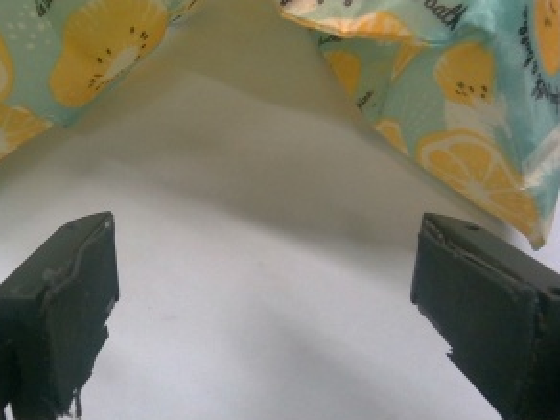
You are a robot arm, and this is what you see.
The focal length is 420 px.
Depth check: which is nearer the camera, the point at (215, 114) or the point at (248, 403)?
point at (248, 403)
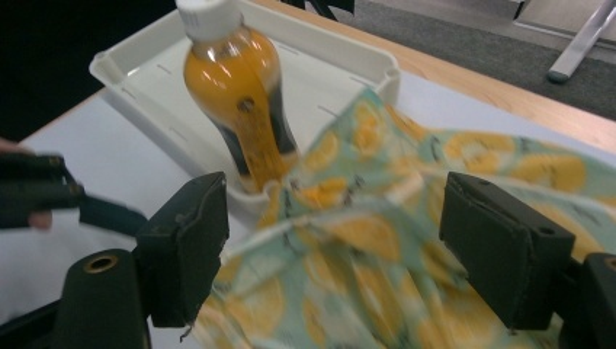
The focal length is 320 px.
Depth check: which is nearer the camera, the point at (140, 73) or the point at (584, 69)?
point at (140, 73)
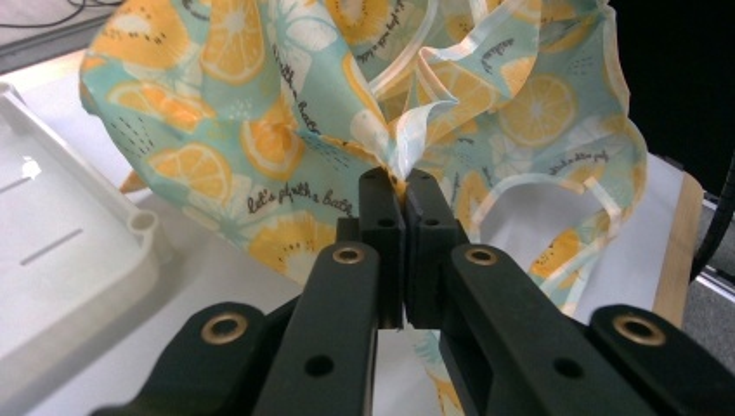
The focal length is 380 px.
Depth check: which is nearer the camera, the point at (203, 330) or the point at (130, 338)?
point at (203, 330)
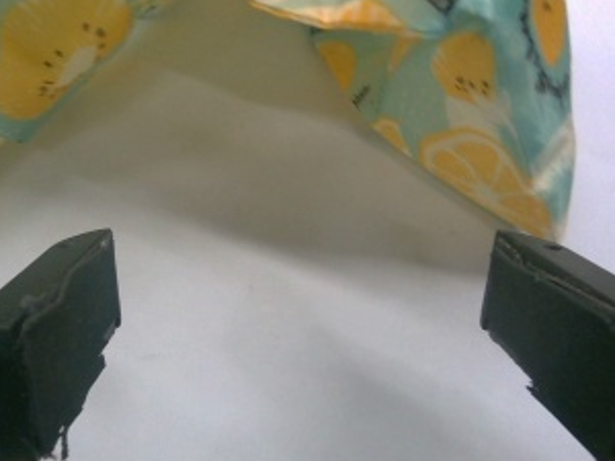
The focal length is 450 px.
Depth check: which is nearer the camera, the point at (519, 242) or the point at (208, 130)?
point at (519, 242)
